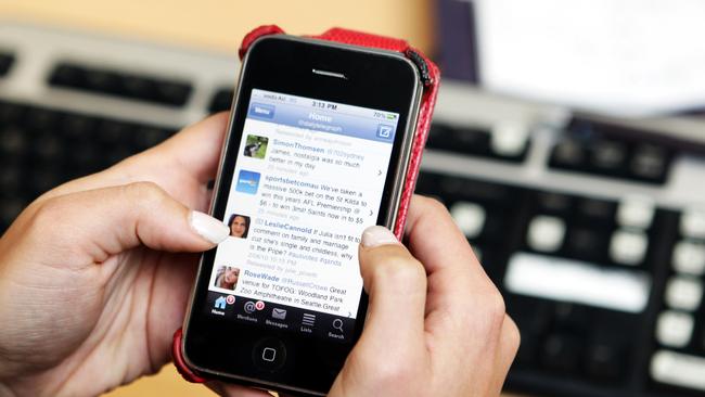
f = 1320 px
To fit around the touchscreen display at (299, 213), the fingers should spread 2 inches.
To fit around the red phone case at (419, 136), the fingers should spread 3 inches.
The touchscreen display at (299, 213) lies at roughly 17 inches from the camera.
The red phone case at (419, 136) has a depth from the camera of 17 inches.
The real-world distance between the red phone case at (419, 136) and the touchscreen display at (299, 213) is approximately 2 inches.
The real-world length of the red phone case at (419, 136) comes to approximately 5 inches.
